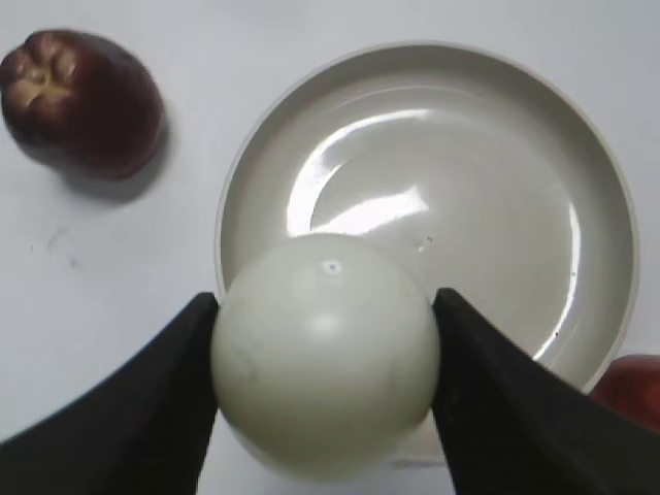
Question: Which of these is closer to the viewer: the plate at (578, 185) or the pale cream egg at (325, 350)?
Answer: pale cream egg

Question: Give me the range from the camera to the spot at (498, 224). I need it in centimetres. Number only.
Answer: 26

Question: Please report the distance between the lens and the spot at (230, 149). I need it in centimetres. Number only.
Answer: 30

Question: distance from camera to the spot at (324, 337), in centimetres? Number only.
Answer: 9

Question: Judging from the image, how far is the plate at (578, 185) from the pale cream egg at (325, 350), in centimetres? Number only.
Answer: 21

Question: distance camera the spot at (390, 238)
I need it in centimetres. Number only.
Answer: 27

